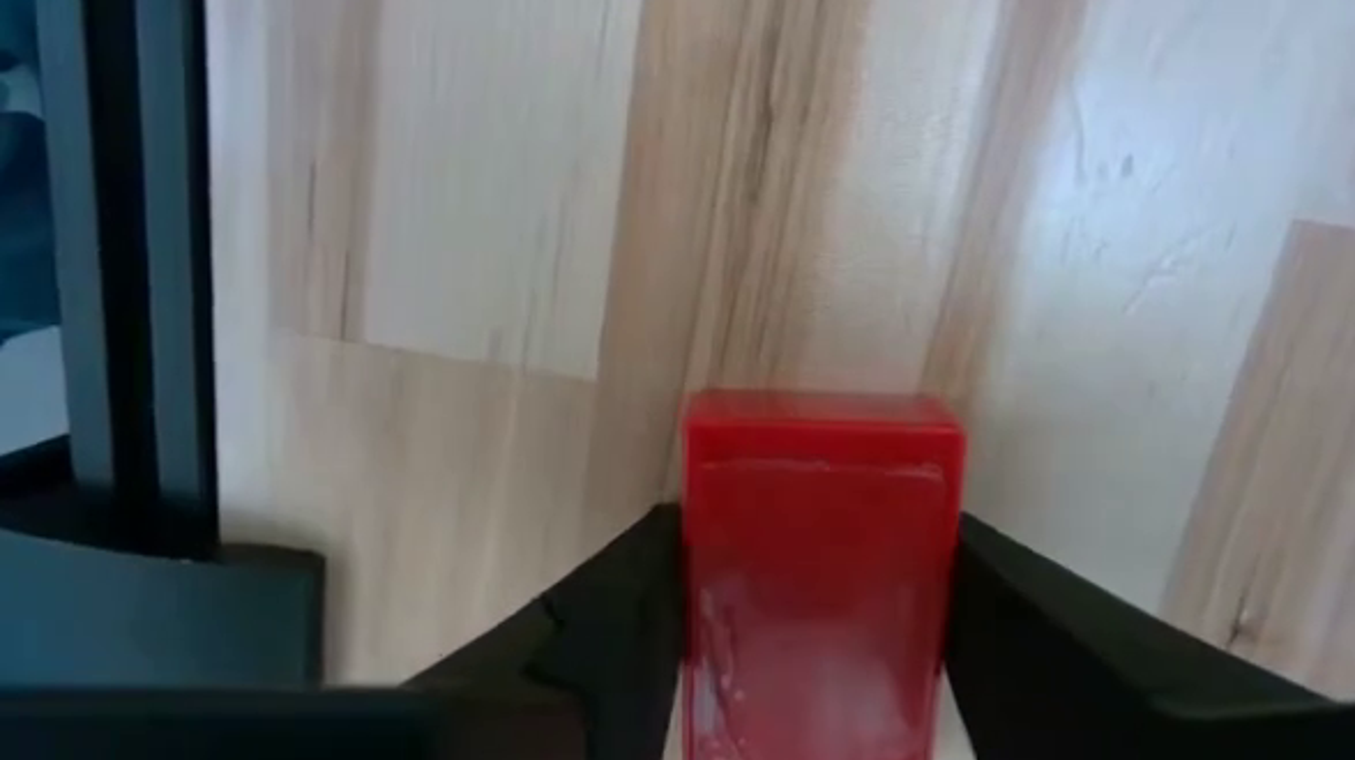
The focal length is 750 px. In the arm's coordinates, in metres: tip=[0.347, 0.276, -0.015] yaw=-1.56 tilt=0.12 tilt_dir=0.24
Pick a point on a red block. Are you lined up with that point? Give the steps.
Red block: pixel (819, 489)
Spot straight below the gripper: (811, 540)
Gap right in the image ~ -0.001 m
Gap up in the image ~ 0.015 m
Image right, in the arm's axes = (cos(yaw), sin(yaw)) = (cos(-1.56), sin(-1.56)) = (0.011, -1.000)
Image up, in the arm's axes = (-sin(yaw), cos(yaw)) = (1.000, 0.011)
Move = gap right * image right + gap up * image up = -0.001 * (0.011, -1.000) + 0.015 * (1.000, 0.011) = (0.015, 0.001) m
Goal = tip + move = (0.347, 0.276) + (0.015, 0.001) = (0.362, 0.277) m
Length of the move = sqrt(0.015**2 + 0.001**2) = 0.015 m
Lined up (within 0.02 m)? 0.015 < 0.02, so yes
